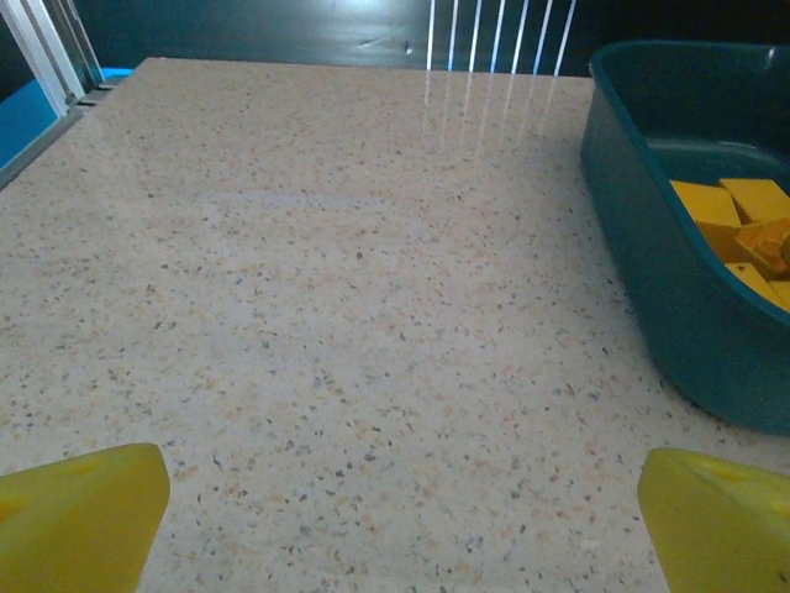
How much further along its pointing direction must the tool tip go to reach the level of the dark teal tray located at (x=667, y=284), in inches?
Answer:
About 4.0 inches.
Where is the dark teal tray left-right relative to the gripper fingers, and how far, in inches?
Answer:
Right by 4.1 inches.
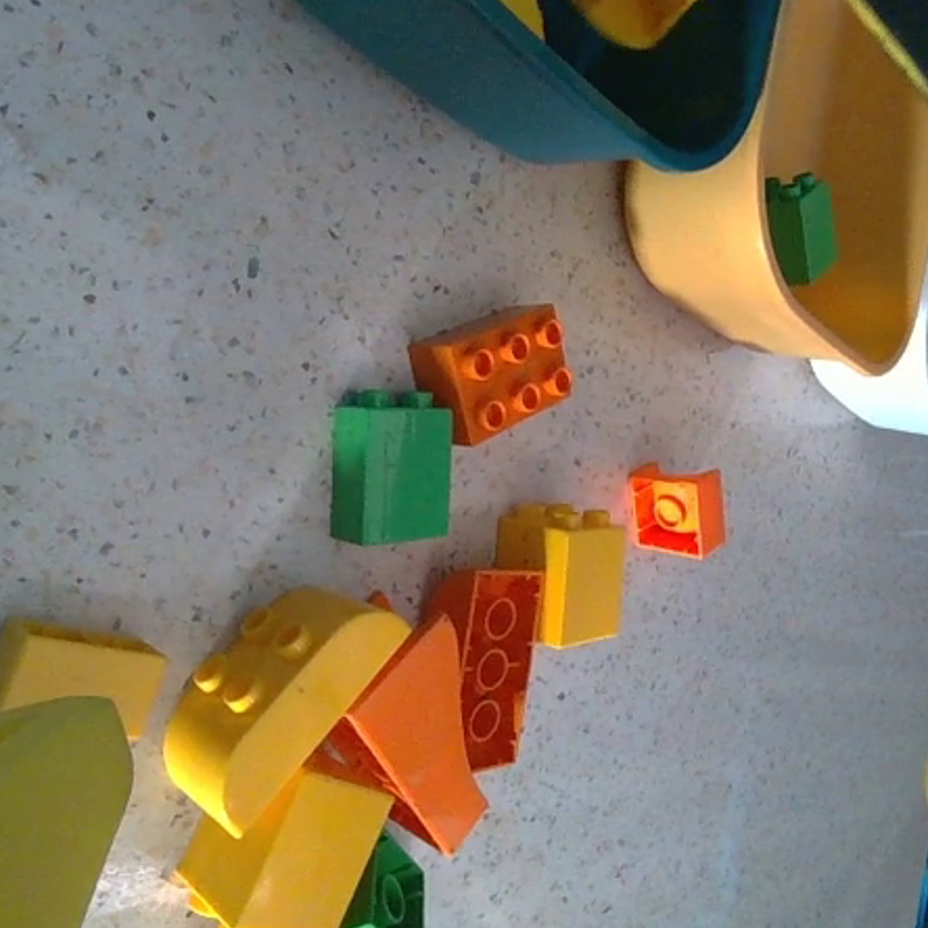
How much further along its pointing direction must the tool tip go to reach the level of the green brick located at (x=801, y=222), in inches?
Answer:
About 11.4 inches.
Where is the orange brick located at (x=498, y=373) left-right relative to the gripper fingers, and how far, in inches?
Answer:
Left by 0.4 inches.
